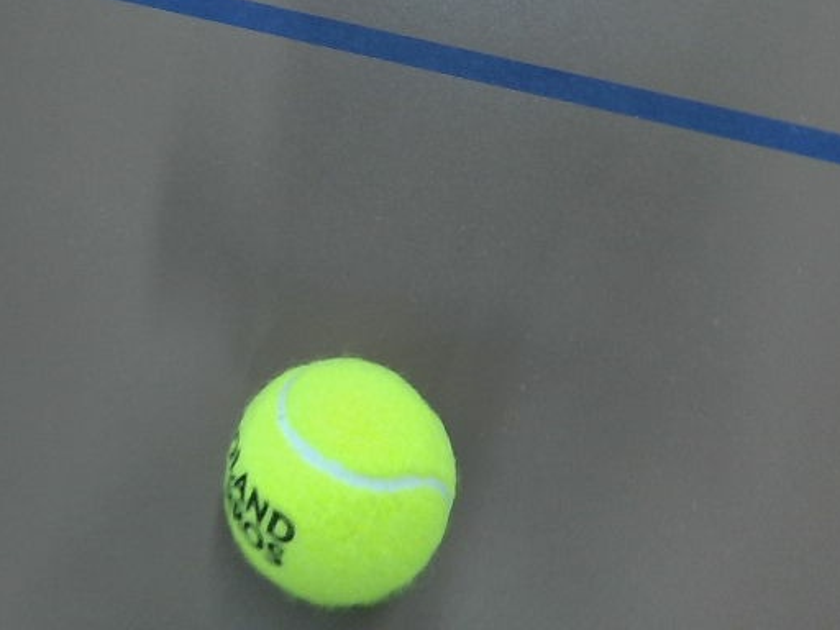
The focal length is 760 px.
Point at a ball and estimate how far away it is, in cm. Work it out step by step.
Position in the image: (340, 484)
Edge pixels: (301, 599), (379, 364)
Size in the image = √((379 − 301)² + (599 − 364)²) = 248 px
True size ≈ 7.0 cm
Depth = focal length × true size / size in the image = 760 × 7.0 / 248 = 21.5 cm
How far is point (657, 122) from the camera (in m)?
0.269
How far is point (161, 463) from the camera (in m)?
0.272
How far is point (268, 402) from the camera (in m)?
0.221
